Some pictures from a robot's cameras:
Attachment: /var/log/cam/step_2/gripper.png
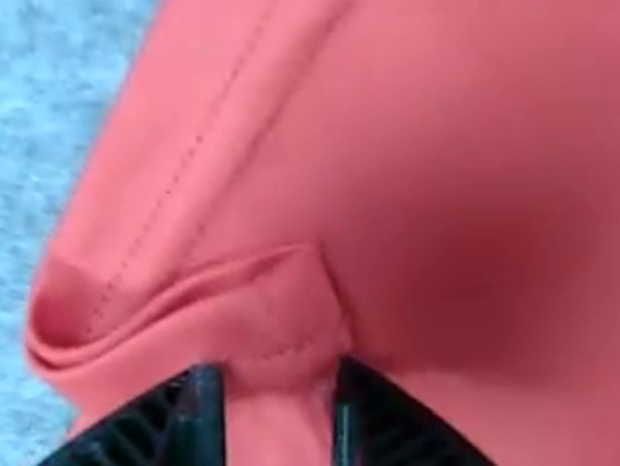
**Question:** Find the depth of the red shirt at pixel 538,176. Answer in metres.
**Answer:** 0.123 meters, roughly.

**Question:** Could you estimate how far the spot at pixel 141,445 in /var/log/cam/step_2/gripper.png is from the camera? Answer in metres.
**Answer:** 0.112 meters from the camera.

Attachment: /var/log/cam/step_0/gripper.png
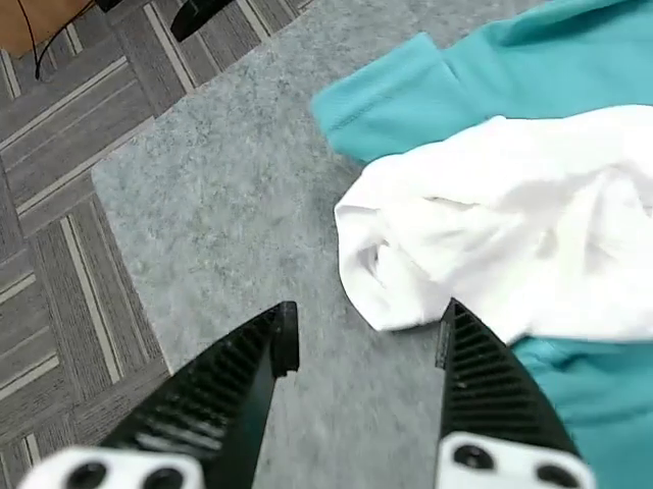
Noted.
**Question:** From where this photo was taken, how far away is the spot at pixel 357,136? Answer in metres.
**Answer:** 0.265 meters or so.

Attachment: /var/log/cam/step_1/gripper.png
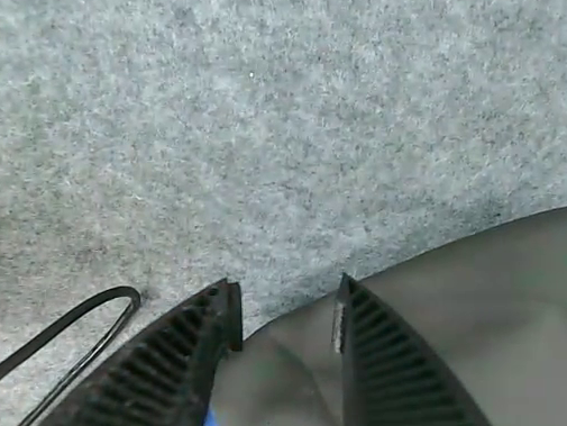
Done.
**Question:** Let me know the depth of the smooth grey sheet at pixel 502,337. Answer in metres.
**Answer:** It's roughly 0.170 meters from the lens.

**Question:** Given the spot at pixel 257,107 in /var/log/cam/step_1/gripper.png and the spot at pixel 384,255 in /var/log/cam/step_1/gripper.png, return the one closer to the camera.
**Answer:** The spot at pixel 257,107 in /var/log/cam/step_1/gripper.png is the nearer one.

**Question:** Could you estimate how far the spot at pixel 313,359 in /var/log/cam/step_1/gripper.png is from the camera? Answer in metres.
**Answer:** Around 0.182 meters.

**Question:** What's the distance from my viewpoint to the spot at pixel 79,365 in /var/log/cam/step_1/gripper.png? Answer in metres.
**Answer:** Close to 0.202 meters.

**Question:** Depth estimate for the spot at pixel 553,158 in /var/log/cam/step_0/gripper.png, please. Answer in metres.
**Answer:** It's 0.212 meters away.

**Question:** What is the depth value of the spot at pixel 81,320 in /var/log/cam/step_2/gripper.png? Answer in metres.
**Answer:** Around 0.130 meters.

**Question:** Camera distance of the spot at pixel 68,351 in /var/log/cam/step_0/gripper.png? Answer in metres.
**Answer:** About 1.216 meters.

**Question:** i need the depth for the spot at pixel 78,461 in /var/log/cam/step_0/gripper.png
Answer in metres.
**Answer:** The depth is 0.072 meters.

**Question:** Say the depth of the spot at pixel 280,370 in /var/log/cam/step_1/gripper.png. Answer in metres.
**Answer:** Maybe 0.179 meters.

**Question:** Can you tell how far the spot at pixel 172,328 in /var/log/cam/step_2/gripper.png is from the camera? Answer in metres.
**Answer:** 0.129 meters from the camera.

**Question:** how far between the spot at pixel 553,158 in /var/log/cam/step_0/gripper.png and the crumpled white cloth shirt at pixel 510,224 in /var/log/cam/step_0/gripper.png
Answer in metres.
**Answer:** ~0.035 meters

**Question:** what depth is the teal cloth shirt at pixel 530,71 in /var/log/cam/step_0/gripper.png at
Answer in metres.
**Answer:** 0.244 meters or so.

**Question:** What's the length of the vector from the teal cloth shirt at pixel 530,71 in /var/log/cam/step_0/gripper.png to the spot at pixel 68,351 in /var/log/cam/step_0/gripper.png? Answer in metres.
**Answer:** It comes to 1.288 meters.

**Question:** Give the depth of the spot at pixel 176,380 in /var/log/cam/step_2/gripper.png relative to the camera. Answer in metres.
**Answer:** Maybe 0.125 meters.

